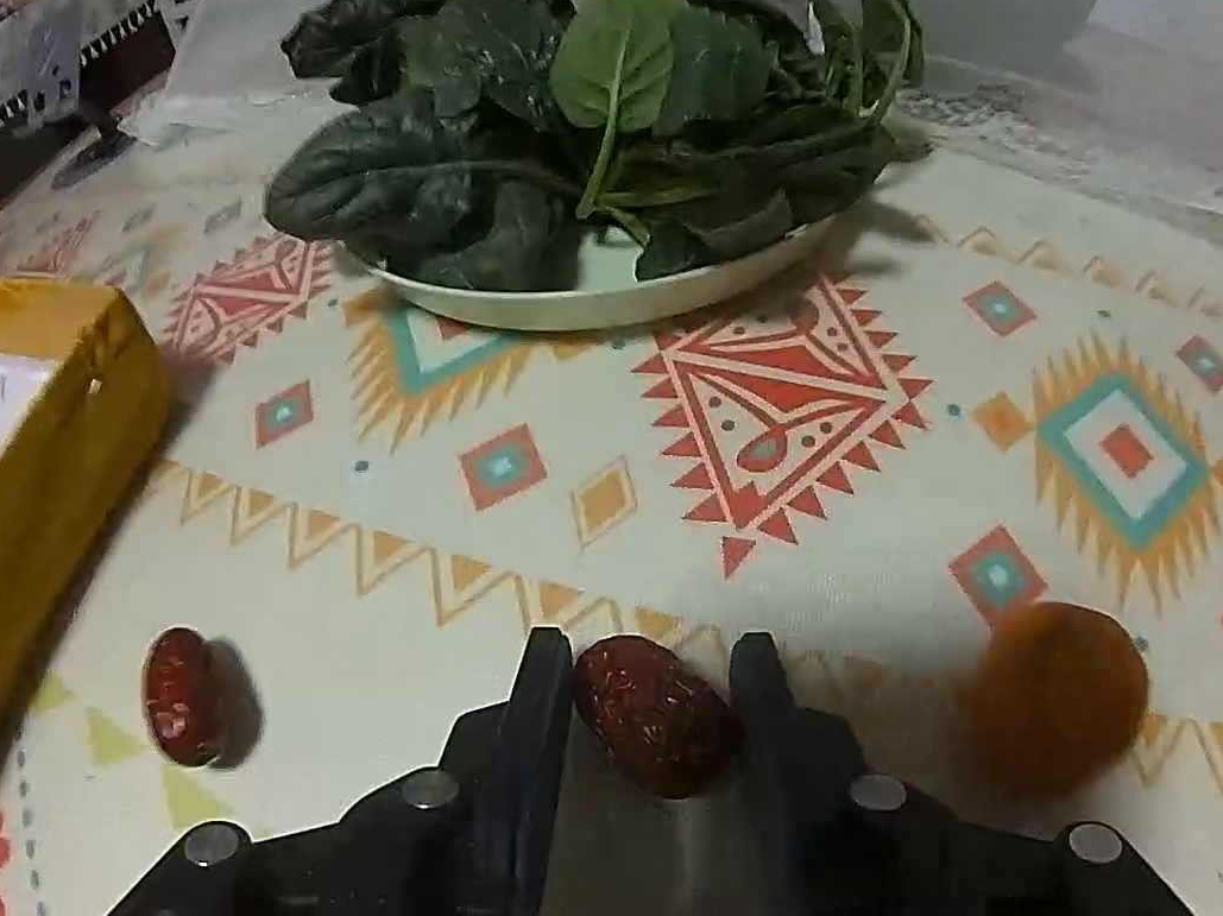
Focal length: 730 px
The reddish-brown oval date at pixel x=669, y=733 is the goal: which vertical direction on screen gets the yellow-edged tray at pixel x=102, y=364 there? down
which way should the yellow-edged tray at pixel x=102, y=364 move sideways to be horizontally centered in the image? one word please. right
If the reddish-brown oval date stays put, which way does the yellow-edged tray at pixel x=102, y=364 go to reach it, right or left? right
